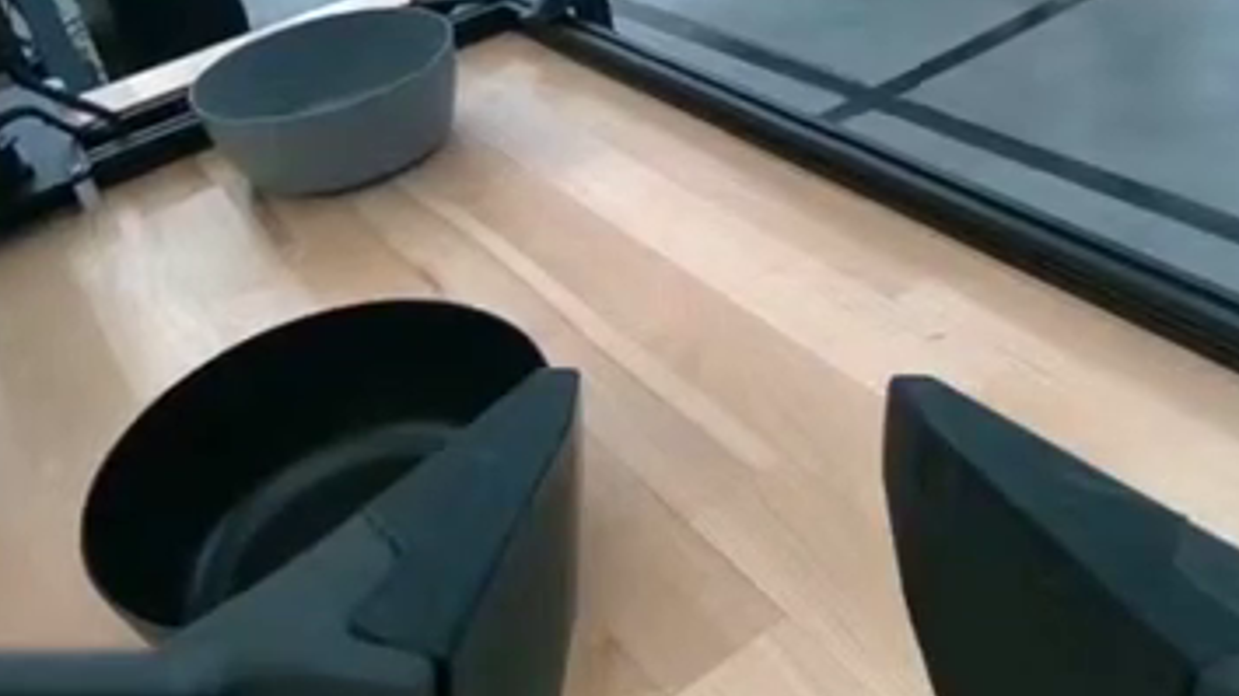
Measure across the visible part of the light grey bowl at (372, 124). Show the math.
Real size ~ 14.2 cm
Edge pixels: (210, 135), (454, 74)
Size in pixels = sqrt((454 - 210)**2 + (135 - 74)**2) = 252 px
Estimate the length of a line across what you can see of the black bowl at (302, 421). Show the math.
Real size ~ 15.0 cm
Edge pixels: (94, 580), (452, 305)
Size in pixels = sqrt((452 - 94)**2 + (580 - 305)**2) = 451 px
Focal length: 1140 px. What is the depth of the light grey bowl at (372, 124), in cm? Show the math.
Distance from the camera = focal length * real size / size in pixels = 1140 * 14.2 / 252 = 64.2 cm
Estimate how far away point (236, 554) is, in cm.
41.1
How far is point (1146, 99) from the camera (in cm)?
240.9
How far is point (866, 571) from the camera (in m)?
0.364
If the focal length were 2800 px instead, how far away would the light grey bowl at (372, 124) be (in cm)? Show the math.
Distance from the camera = focal length * real size / size in pixels = 2800 * 14.2 / 252 = 157.8 cm
